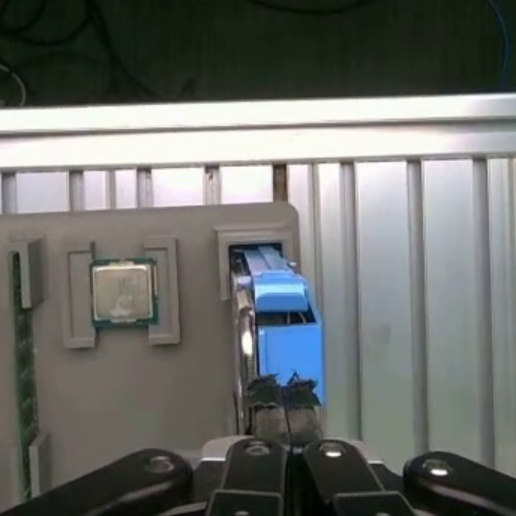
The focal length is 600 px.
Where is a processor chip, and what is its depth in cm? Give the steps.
Pixel: (122, 282)
Endpoints: (91, 294), (154, 291)
Size in the image = sqrt((154 - 91)**2 + (294 - 291)**2) = 63 px
True size ~ 3.4 cm
Depth = focal length * true size / size in the image = 600 * 3.4 / 63 = 32.4 cm
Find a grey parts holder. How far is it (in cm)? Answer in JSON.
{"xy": [48, 393], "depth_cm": 33.4}
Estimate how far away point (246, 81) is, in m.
1.150
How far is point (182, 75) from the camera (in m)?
1.146
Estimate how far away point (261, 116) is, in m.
0.344
